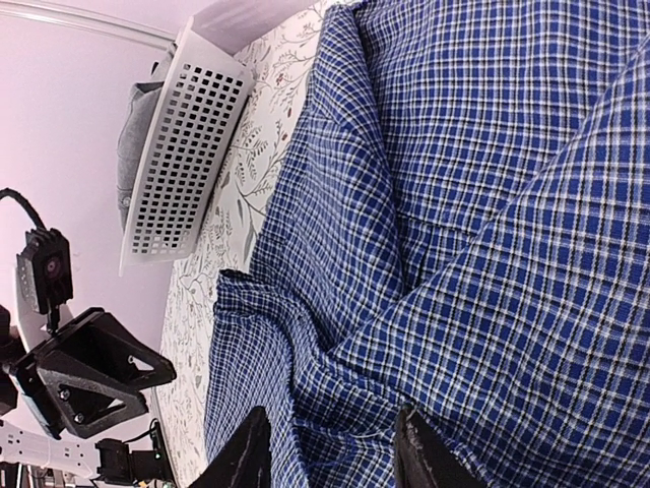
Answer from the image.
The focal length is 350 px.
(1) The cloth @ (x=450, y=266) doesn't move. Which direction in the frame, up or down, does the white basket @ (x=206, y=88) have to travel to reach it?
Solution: down
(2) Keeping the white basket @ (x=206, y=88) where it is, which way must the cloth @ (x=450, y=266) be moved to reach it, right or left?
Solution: left
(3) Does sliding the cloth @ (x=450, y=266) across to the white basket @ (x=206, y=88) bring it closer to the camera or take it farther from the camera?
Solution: farther
